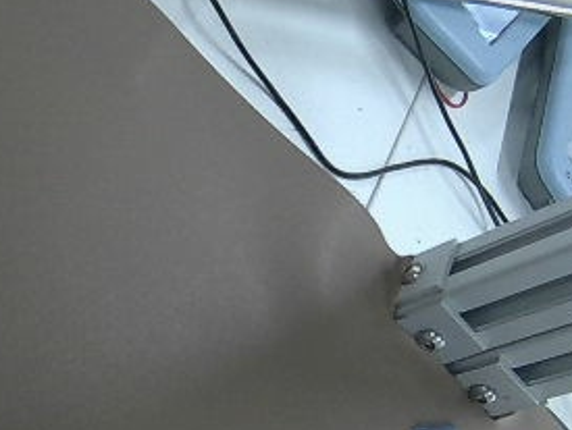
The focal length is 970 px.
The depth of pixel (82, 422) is 25.9cm.
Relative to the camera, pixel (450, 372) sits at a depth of 37.3cm.
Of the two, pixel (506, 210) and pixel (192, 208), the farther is pixel (506, 210).
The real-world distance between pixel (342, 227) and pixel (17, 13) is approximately 14.0cm.
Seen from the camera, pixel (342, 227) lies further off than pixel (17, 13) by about 6.7cm.
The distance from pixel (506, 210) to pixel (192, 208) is 39.2cm.
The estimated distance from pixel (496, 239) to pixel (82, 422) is 16.8cm.
